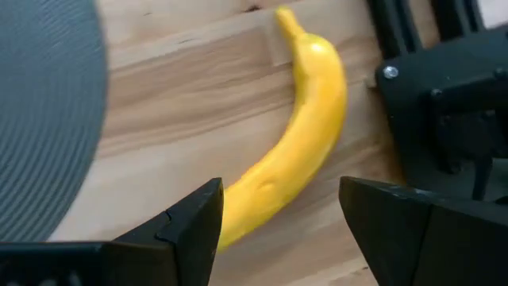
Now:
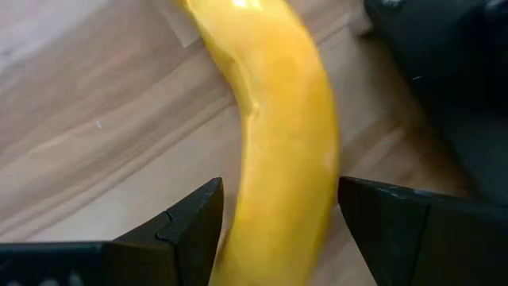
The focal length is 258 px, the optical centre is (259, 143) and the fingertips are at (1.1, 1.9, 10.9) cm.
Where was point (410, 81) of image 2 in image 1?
[389, 118]
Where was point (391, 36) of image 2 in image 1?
[384, 93]
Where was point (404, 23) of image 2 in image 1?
[392, 89]
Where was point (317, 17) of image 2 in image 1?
[351, 71]
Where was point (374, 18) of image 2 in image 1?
[378, 82]
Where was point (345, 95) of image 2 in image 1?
[353, 118]
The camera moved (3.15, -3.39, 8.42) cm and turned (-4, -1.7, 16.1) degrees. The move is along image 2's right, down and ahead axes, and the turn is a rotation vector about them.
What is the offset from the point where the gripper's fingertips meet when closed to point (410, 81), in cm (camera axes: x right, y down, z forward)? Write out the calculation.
Same point in image 1: (389, 118)
Lens distortion: small
Without the rotation = (389, 118) rotated by (4, 1.7, -16.1) degrees = (386, 62)
Parallax in x = 386 - 410 = -24 px
Pixels from centre = 386 - 259 = 127 px
Depth = (focal length × move right - pixels from centre × move ahead) / parallax = (258 × 3.15 - 127 × 8.42) / (-24) = (812.7 - 1069.34) / (-24) = -256.64 / (-24) = 10.7 cm
Right of the camera = (x - centre x) × depth / focal length = (410 - 259) × 10.7 / 258 = 6.3 cm
Down from the camera = (y - centre y) × depth / focal length = (81 - 143) × 10.7 / 258 = -2.6 cm
From the fingertips = (right, down, depth) - fingertips = (6.3, -2.6, 10.7) - (1.1, 1.9, 10.9) = (5.2, -4.5, -0.2) cm
Between the fingers? no
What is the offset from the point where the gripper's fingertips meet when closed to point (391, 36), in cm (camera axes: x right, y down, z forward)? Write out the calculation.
Same point in image 1: (384, 93)
Lens distortion: small
Without the rotation = (384, 93) rotated by (4, 1.7, -16.1) degrees = (374, 38)
Parallax in x = 374 - 391 = -17 px
Pixels from centre = 374 - 259 = 115 px
Depth = (focal length × move right - pixels from centre × move ahead) / parallax = (258 × 3.15 - 115 × 8.42) / (-17) = (812.7 - 968.3) / (-17) = -155.6 / (-17) = 9.2 cm
Right of the camera = (x - centre x) × depth / focal length = (391 - 259) × 9.2 / 258 = 4.7 cm
Down from the camera = (y - centre y) × depth / focal length = (36 - 143) × 9.2 / 258 = -3.8 cm
From the fingertips = (right, down, depth) - fingertips = (4.7, -3.8, 9.2) - (1.1, 1.9, 10.9) = (3.6, -5.7, -1.7) cm
Between the fingers? no
